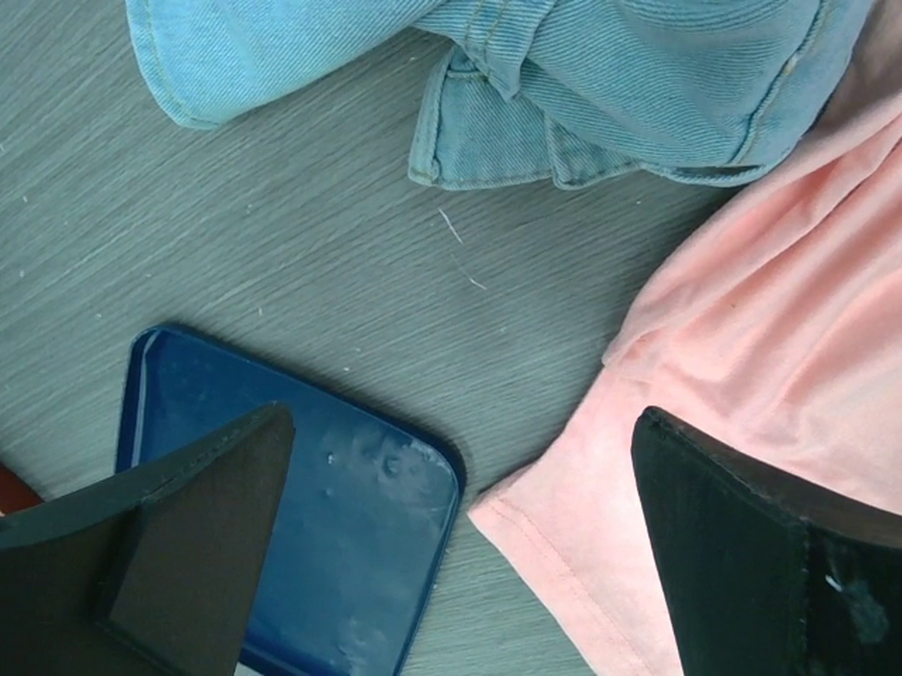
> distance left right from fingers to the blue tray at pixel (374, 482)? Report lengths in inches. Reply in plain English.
Relative to the jaws, the side-to-side position of the blue tray at pixel (374, 482) is 1.7 inches left.
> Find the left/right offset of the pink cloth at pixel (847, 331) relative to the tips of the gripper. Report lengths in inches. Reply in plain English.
The sideways correction needed to align the end effector with the pink cloth at pixel (847, 331) is 5.4 inches right.
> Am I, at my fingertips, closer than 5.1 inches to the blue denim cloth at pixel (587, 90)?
yes
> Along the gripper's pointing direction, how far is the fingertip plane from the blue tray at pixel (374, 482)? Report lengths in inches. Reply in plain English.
The approach depth from the fingertips to the blue tray at pixel (374, 482) is about 2.3 inches.
